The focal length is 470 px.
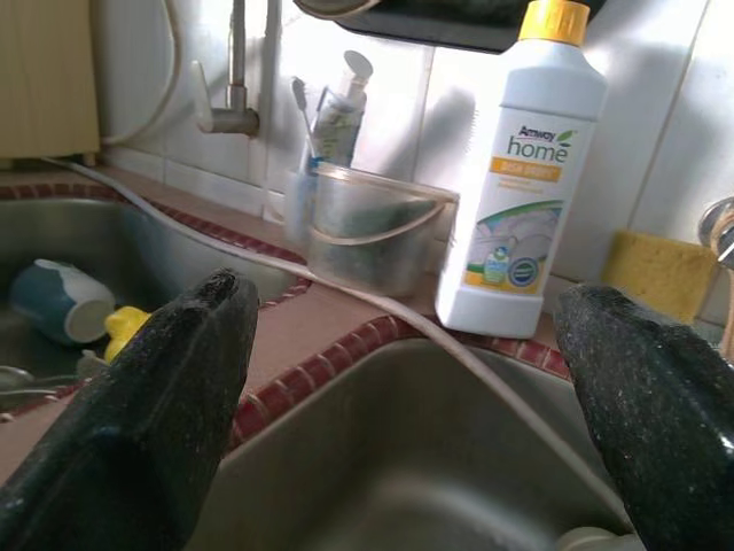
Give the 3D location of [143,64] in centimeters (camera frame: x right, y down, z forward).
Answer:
(-29.9, -27.6, 61.5)

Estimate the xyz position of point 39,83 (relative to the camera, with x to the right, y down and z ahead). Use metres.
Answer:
(-0.415, -0.238, 0.583)

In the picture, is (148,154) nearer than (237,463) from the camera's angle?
No

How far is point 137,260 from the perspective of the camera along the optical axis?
565mm

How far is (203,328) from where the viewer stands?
0.073m

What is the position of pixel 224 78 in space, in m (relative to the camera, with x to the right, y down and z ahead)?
(-0.170, -0.229, 0.548)

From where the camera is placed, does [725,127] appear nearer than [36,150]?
Yes

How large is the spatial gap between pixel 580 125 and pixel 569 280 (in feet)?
0.482

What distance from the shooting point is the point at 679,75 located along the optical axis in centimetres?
32.2

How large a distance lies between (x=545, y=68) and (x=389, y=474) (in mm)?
325

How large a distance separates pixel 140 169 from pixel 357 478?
543 mm

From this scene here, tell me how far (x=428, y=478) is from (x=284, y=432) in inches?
7.25

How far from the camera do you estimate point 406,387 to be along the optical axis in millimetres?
364

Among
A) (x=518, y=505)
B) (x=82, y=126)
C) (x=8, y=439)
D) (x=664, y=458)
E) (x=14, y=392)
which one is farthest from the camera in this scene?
(x=82, y=126)

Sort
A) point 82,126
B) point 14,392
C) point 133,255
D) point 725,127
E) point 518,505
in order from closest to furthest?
point 725,127
point 518,505
point 14,392
point 133,255
point 82,126

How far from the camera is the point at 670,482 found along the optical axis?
0.214 feet

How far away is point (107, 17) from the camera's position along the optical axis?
631mm

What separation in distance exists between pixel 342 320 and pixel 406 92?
230mm

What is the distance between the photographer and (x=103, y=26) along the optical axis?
63.9 centimetres

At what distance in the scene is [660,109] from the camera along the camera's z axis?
0.331 m

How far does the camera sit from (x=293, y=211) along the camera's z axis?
1.491 ft

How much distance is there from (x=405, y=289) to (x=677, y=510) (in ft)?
1.008

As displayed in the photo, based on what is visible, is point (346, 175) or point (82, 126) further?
point (82, 126)
